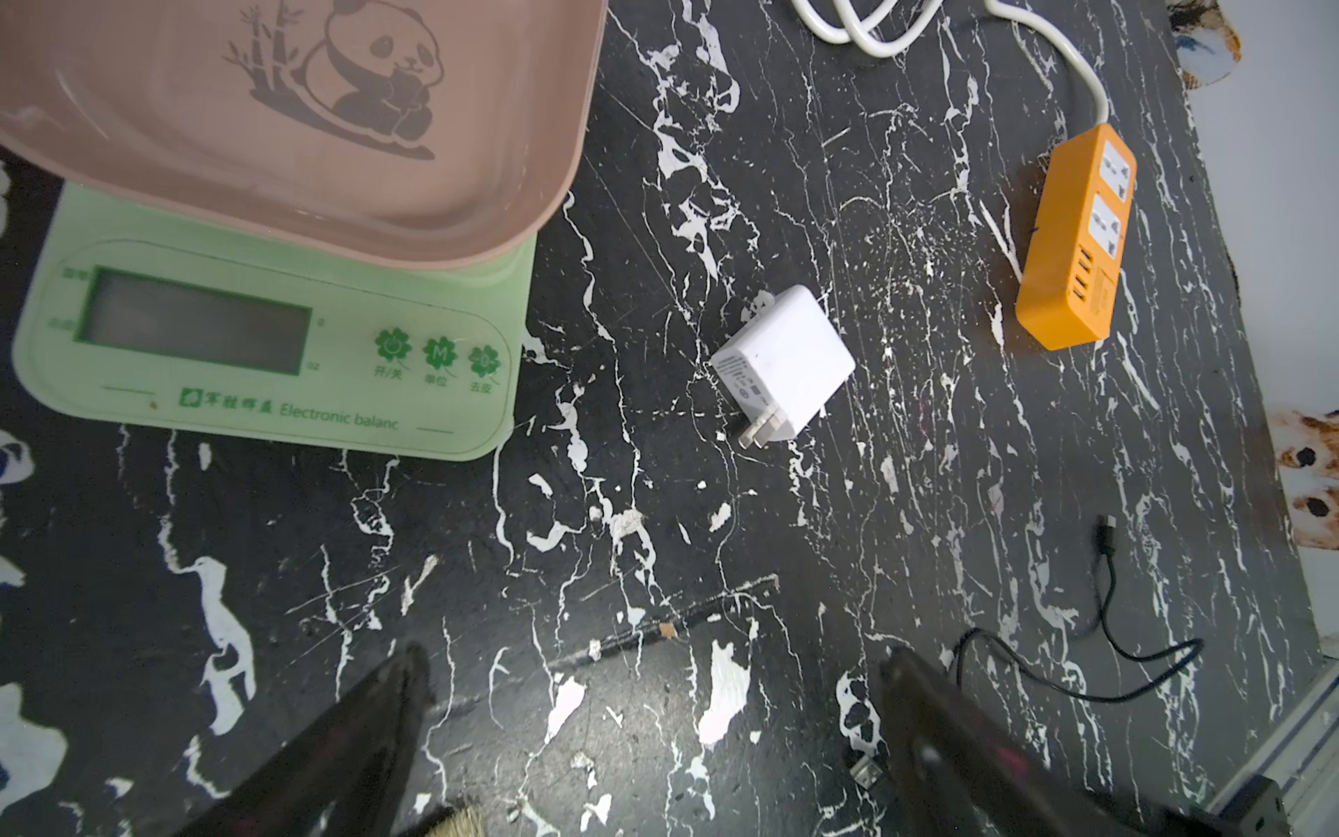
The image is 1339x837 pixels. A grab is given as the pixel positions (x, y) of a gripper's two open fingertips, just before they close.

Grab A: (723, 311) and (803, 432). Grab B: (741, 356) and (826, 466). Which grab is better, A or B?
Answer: A

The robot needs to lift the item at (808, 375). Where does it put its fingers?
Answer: [[723, 291], [809, 446]]

